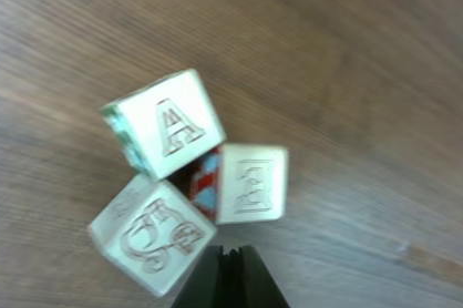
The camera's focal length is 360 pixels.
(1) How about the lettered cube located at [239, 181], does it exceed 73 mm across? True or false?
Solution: False.
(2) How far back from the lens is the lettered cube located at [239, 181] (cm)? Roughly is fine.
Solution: 14
